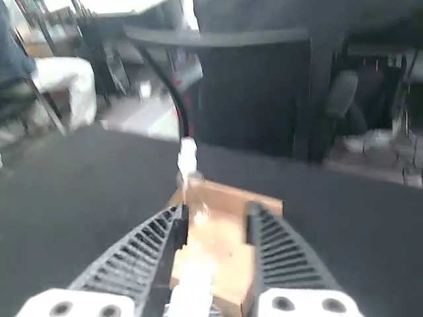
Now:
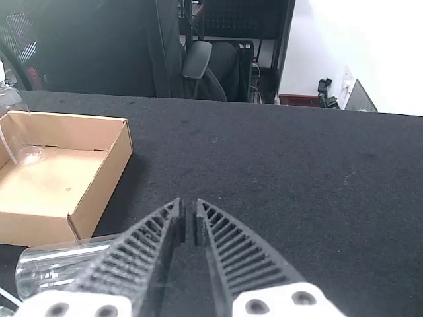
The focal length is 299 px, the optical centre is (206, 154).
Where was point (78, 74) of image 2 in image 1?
[228, 113]
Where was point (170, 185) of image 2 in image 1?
hidden
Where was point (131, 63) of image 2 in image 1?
[276, 108]
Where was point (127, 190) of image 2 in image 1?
hidden
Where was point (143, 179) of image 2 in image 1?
hidden
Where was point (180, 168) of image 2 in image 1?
[327, 256]
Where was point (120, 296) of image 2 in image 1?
on the gripper
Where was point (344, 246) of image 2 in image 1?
out of view
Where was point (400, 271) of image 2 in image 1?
out of view
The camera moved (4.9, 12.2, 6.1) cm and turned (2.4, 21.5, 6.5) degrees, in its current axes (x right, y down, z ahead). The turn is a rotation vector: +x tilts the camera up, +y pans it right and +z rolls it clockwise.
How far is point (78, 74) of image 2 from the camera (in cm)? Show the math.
Match in image 1: (228, 113)
Lens distortion: small
Without the rotation = (228, 113) rotated by (-2.4, -21.5, -6.5) degrees = (109, 128)
Parallax in y = 128 − 74 = 54 px
Pixels from centre = 128 − 154 = -26 px
Depth = (focal length × move down − pixels from centre × move ahead) ÷ parallax = (299 × 12.2 − (-26) × 6.1) ÷ 54 = (3647.8 − (-158.6)) ÷ 54 = 3806.4 ÷ 54 = 70.5 cm
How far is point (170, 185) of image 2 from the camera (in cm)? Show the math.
Match in image 1: hidden, so can't triangulate
Depth by eye ≈ 33.2 cm
